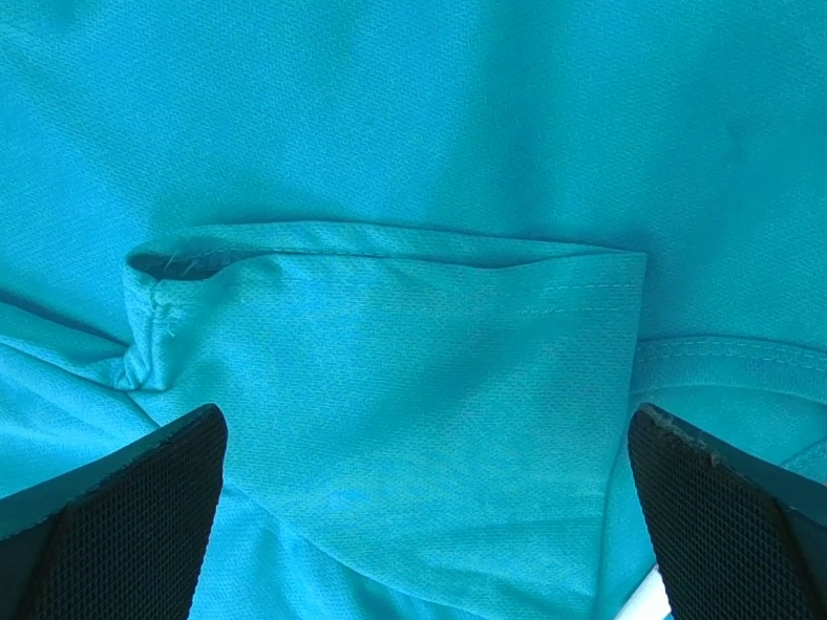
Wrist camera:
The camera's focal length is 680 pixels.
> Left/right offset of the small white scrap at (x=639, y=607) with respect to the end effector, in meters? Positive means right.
0.068
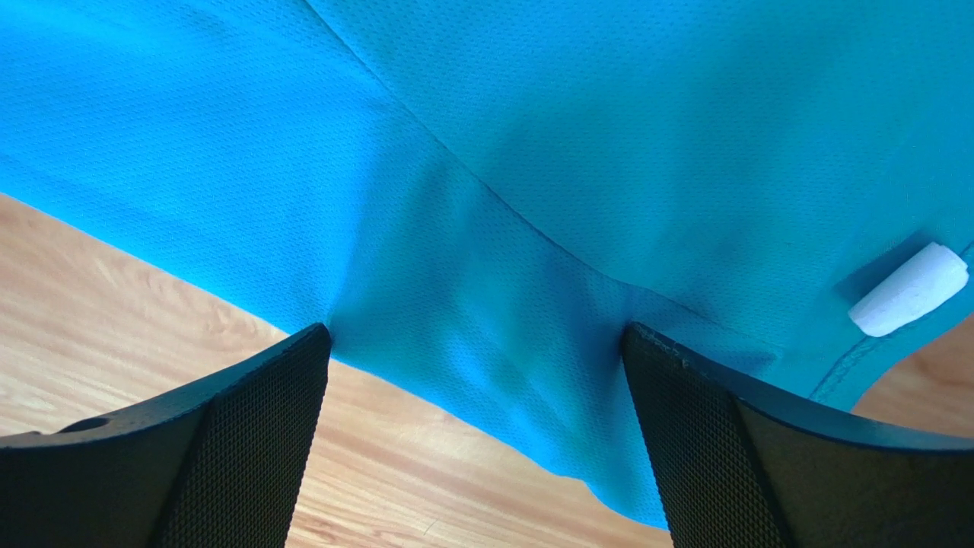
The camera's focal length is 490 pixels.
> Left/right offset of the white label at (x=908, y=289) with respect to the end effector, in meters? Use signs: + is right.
0.111
